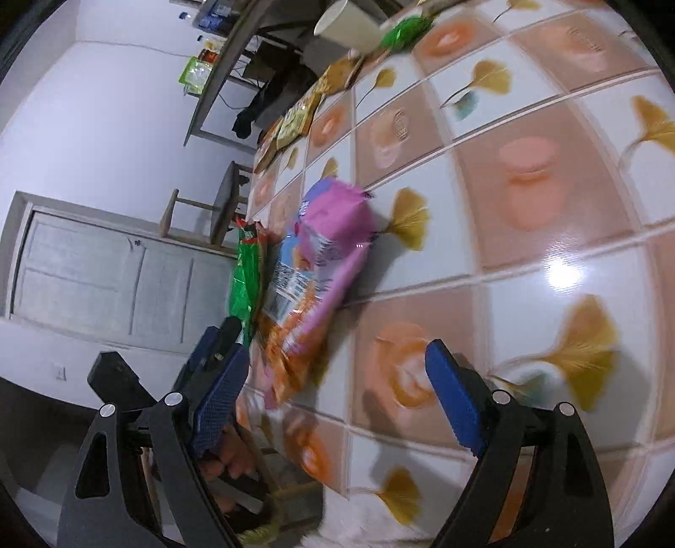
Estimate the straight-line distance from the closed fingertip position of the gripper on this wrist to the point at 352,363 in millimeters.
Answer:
68

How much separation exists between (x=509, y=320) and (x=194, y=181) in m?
1.910

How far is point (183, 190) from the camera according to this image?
1.491 meters

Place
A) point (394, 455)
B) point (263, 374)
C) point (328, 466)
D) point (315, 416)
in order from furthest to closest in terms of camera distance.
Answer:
point (263, 374) → point (315, 416) → point (328, 466) → point (394, 455)

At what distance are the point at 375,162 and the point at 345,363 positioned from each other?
17.5cm

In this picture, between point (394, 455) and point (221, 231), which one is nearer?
point (394, 455)

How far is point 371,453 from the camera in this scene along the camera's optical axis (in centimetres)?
15.2

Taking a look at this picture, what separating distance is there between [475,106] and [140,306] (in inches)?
78.70

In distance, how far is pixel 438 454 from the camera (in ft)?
0.380

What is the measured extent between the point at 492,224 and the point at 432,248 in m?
0.043

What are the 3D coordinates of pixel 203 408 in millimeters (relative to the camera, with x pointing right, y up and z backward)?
(-42, -42, -68)

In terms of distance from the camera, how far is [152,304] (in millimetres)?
1511

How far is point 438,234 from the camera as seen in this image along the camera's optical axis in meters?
0.153

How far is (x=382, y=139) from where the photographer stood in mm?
215

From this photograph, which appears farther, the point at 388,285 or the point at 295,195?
the point at 295,195

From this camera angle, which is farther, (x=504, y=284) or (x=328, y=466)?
(x=328, y=466)

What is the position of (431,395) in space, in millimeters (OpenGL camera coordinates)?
(56, -68, -133)

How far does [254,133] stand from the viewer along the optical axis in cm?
135.6

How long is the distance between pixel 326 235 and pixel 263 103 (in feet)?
4.179

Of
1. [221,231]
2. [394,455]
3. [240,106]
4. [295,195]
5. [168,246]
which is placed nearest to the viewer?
[394,455]

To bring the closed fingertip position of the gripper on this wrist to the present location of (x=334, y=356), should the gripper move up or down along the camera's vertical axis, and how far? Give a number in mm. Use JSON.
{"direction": "down", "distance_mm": 28}

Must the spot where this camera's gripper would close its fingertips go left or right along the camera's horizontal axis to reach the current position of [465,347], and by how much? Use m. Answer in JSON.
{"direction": "right", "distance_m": 0.070}

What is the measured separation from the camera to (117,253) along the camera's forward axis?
4.506 feet

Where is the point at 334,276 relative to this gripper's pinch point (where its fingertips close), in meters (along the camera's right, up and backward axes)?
(-0.001, 0.038, -0.053)

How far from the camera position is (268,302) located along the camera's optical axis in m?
0.284

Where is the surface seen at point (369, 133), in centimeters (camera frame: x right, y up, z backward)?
(3.6, 14.8, -23.5)

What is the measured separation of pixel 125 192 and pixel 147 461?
6.005ft
